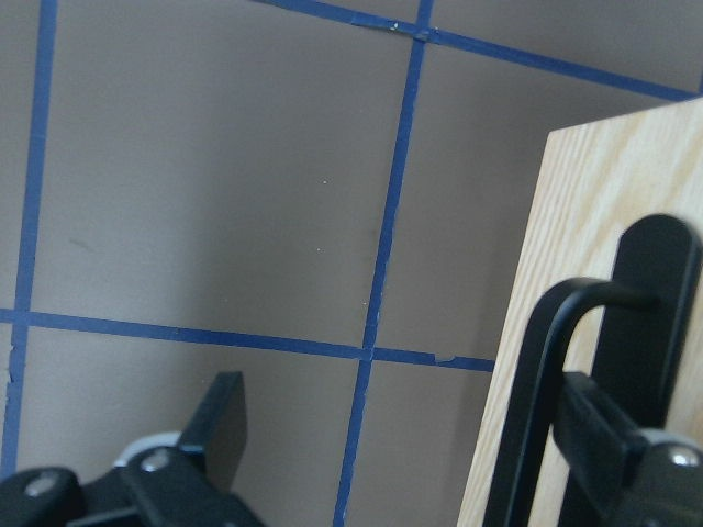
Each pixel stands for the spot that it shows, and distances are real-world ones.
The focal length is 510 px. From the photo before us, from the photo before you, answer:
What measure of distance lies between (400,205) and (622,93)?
19.4 cm

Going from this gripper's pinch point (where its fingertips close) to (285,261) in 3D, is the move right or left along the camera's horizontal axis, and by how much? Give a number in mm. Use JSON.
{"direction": "left", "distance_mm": 65}

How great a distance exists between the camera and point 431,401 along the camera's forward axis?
1.314 ft

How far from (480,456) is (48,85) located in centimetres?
33.9

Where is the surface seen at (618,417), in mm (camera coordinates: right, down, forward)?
(59, 36, 117)

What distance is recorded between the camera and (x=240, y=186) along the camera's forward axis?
355 millimetres

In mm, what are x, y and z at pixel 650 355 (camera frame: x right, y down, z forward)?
(87, 28, 153)

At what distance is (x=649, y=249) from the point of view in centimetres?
16.2

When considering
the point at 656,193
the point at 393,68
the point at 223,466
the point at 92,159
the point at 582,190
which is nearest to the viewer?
the point at 223,466

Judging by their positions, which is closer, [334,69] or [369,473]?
[334,69]

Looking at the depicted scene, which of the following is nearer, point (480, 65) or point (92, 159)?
point (92, 159)

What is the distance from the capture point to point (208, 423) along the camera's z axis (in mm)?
115

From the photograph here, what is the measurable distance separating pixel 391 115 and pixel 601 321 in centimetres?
23.6

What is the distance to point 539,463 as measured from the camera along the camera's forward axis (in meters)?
0.143

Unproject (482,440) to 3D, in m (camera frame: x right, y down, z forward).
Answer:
(0.060, 0.088, 0.253)

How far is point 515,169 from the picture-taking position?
387mm

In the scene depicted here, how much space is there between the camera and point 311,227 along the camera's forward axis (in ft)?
1.204

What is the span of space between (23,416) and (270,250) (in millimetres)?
203

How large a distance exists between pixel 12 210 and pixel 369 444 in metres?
0.298

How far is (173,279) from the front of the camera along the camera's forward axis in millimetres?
356

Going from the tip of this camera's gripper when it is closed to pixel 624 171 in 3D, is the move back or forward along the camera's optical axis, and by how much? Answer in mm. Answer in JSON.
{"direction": "forward", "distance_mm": 33}

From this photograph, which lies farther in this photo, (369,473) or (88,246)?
(369,473)

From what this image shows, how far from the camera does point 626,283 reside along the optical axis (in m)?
0.167

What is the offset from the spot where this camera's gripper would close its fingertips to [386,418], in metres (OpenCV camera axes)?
(0.008, 0.082, 0.237)

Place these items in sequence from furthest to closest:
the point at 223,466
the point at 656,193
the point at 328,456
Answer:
1. the point at 328,456
2. the point at 656,193
3. the point at 223,466

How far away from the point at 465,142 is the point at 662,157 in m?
0.210

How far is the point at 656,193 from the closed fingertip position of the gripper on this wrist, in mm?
110
